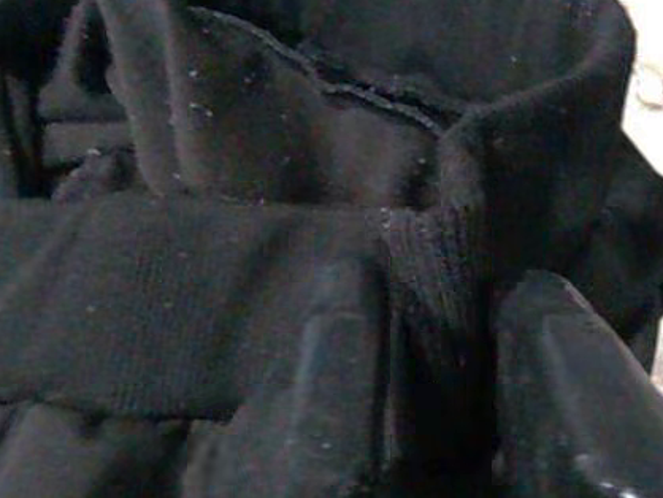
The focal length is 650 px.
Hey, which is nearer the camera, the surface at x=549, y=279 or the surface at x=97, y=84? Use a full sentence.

When the surface at x=549, y=279 and the surface at x=97, y=84 are compared by distance to the camera, the closer is the surface at x=549, y=279.

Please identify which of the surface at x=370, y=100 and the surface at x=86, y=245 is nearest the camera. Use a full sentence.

Looking at the surface at x=370, y=100 and the surface at x=86, y=245, the camera sits closer to the surface at x=86, y=245.

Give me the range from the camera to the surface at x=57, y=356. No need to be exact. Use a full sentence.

The distance between the camera and the surface at x=57, y=356 comes out to 118mm.

